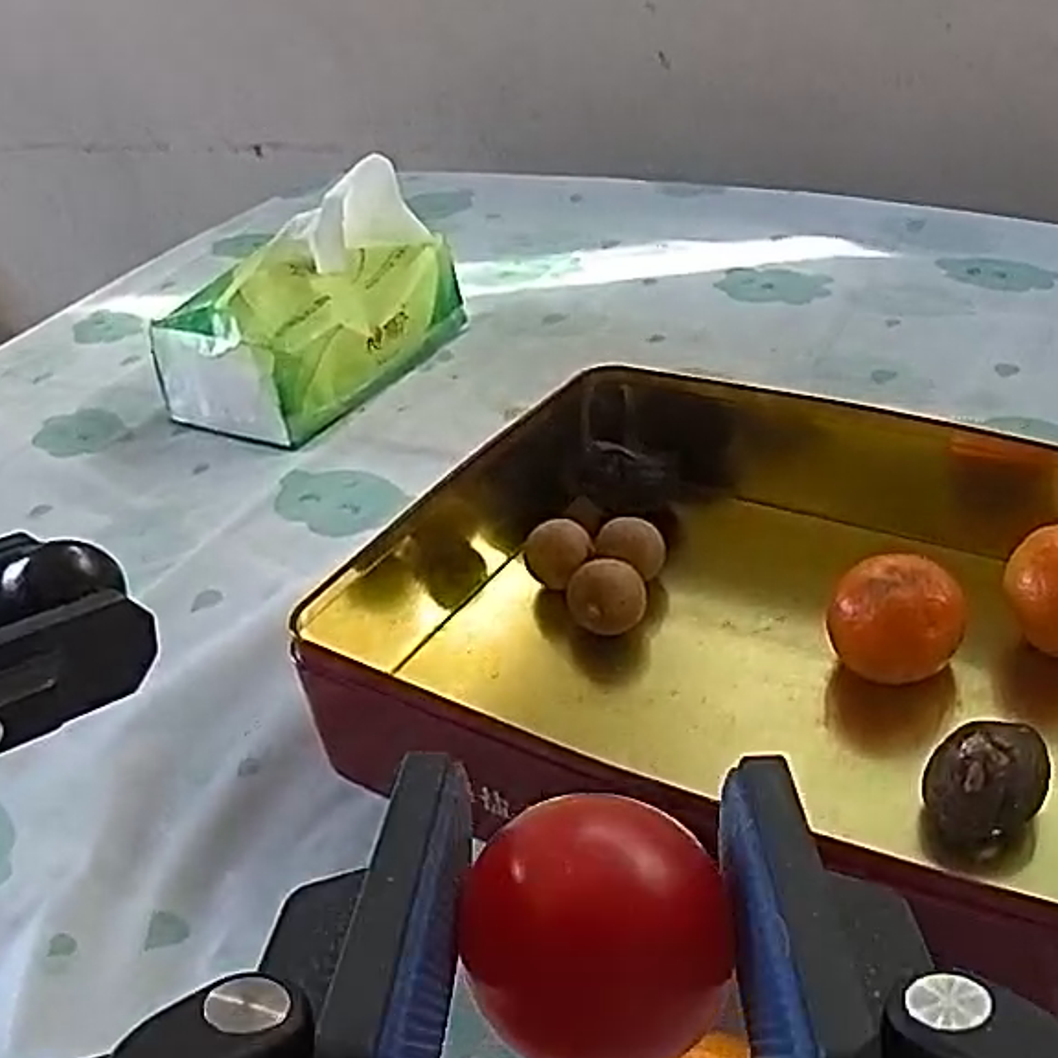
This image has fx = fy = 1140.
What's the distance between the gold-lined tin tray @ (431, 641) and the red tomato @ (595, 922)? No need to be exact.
28 cm or so.
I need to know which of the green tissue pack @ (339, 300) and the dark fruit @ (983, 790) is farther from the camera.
The green tissue pack, it's more distant.
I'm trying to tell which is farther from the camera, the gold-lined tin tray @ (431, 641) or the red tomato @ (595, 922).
Looks like the gold-lined tin tray.
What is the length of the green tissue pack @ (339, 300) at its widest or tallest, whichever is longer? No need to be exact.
It measures roughly 16 cm.
